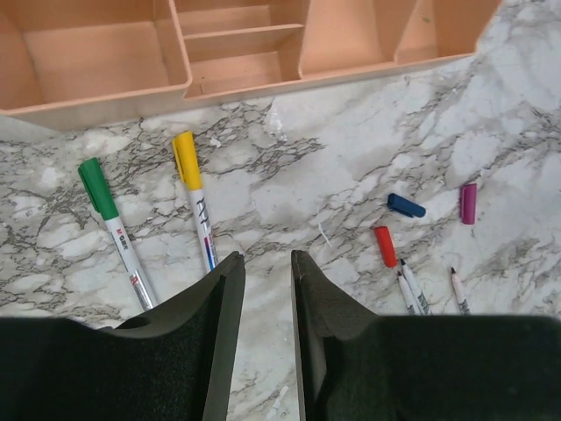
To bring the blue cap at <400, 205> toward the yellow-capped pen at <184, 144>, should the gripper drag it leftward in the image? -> yes
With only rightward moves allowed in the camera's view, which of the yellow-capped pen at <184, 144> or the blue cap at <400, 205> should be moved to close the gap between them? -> the yellow-capped pen
